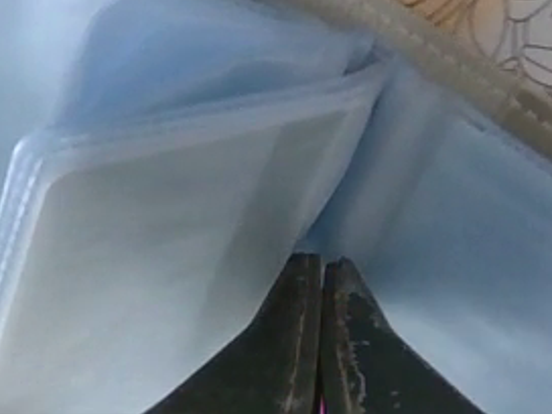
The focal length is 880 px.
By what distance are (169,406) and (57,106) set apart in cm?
8.7

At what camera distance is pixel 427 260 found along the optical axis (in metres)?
0.143

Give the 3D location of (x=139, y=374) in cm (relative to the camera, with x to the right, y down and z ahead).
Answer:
(-2.0, 2.5, 13.5)

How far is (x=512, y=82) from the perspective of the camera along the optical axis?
131 mm

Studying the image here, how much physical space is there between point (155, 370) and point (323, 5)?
63mm

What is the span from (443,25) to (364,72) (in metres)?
0.014

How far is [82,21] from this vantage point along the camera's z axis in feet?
0.504

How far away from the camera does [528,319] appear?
0.454ft

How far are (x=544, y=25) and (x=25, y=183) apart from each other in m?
0.077

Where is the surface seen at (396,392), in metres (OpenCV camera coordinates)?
(0.012, 0.018, 0.087)

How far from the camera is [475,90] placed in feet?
0.438

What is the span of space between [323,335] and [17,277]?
0.037 meters

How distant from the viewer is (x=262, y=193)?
0.135 m

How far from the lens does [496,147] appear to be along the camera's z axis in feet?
0.434

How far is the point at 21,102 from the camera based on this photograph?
0.537ft

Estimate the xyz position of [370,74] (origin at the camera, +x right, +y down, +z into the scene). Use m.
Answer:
(0.015, -0.021, 0.135)

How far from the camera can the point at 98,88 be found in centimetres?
15.4

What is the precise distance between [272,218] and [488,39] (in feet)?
0.143
